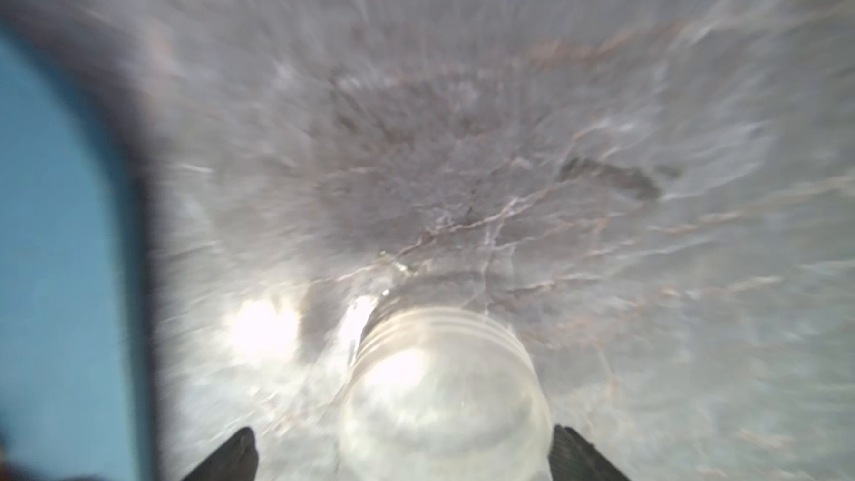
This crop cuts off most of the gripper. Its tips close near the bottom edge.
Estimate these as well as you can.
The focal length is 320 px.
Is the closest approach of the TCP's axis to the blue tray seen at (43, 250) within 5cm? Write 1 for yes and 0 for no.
0

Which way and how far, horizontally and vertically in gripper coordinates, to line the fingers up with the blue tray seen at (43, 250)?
left 10.8cm, then up 5.0cm

